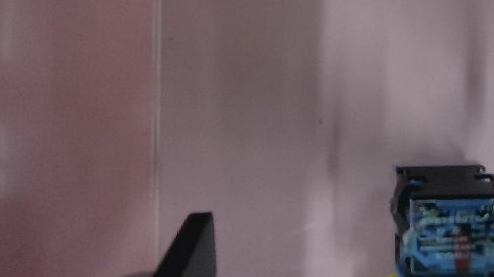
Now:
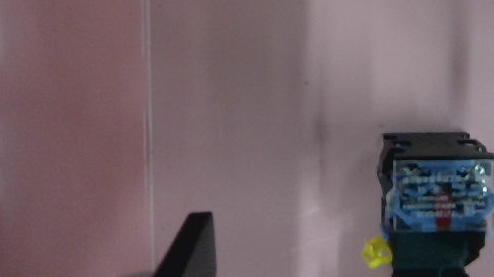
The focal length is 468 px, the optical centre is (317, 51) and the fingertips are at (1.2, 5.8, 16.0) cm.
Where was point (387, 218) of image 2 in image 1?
[403, 257]
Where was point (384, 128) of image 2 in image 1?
[398, 159]
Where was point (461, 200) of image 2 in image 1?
[480, 241]
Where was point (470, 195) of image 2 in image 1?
[490, 236]
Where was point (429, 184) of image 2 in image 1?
[448, 225]
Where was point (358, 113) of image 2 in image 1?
[371, 143]
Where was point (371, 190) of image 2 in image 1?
[385, 222]
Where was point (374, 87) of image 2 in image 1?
[388, 116]
